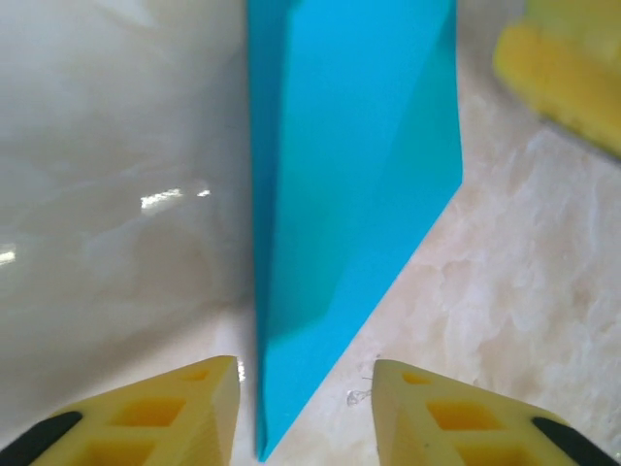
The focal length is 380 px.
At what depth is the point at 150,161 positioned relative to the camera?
103 millimetres

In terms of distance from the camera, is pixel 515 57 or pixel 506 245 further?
pixel 506 245

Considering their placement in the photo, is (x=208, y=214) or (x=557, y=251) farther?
(x=557, y=251)

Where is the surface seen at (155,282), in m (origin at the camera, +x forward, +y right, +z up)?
(0.106, -0.041, -0.013)

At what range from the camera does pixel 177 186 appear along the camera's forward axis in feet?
0.350

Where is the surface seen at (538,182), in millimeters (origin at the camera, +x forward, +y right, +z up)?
(195, 120, 28)

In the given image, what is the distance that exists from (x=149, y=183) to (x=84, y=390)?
58 millimetres

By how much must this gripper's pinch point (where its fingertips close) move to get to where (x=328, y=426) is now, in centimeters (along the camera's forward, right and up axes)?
(4.8, 0.8, -3.7)

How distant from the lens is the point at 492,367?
190 millimetres

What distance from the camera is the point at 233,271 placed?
0.118 m

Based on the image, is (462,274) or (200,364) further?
(462,274)

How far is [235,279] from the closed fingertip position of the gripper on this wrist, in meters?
0.039

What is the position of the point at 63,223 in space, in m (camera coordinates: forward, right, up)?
(0.094, -0.060, 0.003)

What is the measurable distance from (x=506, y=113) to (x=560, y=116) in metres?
0.045

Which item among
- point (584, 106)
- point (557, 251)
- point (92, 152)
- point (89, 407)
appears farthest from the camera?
point (557, 251)

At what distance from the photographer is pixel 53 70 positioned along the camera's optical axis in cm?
9.0

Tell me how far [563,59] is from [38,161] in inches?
5.98

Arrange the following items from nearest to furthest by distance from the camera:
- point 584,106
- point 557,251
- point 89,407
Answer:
point 89,407 < point 584,106 < point 557,251

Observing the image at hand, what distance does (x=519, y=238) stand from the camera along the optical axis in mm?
191

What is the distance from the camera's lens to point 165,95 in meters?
0.103

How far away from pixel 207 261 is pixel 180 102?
1.79 inches

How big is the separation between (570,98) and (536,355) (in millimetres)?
147

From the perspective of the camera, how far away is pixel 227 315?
0.118 metres

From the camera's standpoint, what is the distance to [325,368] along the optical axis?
0.137 metres

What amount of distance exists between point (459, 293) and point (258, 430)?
0.343ft

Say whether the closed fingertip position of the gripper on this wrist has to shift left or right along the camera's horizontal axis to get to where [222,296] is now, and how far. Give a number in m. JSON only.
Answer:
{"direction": "left", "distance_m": 0.026}

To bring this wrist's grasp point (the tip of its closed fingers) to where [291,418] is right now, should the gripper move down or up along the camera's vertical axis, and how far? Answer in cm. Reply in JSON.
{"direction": "down", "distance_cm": 2.9}
